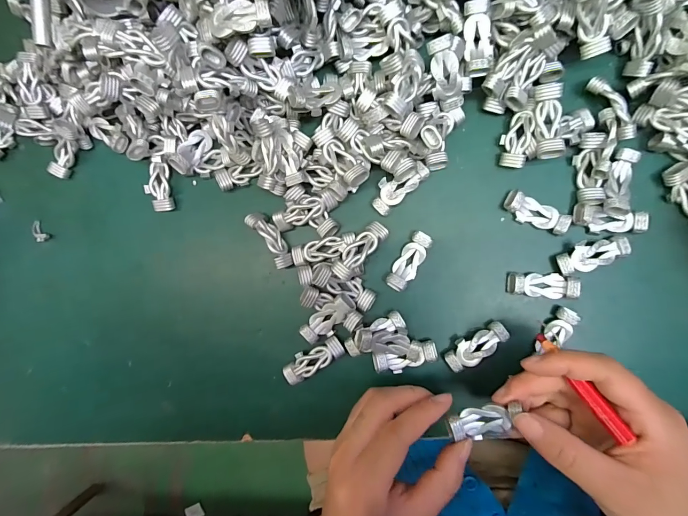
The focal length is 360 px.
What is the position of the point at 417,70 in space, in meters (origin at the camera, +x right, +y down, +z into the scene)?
(0.045, -0.116, 0.220)

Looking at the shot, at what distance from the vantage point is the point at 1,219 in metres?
0.29

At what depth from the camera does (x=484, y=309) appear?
0.797ft

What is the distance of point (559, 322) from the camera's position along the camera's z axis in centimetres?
23.0

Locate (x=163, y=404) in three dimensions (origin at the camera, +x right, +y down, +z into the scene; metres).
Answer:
(-0.137, 0.111, 0.271)

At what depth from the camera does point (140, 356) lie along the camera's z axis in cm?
27.5

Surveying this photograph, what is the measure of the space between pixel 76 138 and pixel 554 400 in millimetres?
372

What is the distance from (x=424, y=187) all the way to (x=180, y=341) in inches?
8.53

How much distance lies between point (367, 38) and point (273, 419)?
0.27 meters

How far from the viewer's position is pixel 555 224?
23.1 centimetres

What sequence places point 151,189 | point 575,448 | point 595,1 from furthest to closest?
point 151,189, point 595,1, point 575,448

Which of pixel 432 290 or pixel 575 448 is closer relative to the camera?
pixel 575 448

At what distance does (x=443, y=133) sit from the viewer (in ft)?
0.77

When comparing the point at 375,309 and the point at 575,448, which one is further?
the point at 375,309

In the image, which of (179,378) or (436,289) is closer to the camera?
(436,289)

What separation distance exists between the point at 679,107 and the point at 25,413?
50.3cm

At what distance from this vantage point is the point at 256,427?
26.3 cm

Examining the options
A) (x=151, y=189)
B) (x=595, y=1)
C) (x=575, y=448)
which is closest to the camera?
(x=575, y=448)

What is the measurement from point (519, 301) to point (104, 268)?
307mm

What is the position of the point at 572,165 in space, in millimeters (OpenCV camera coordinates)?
(150, -61, 234)

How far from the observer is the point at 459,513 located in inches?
11.17

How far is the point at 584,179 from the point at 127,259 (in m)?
0.33

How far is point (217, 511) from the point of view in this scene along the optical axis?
99.1 centimetres
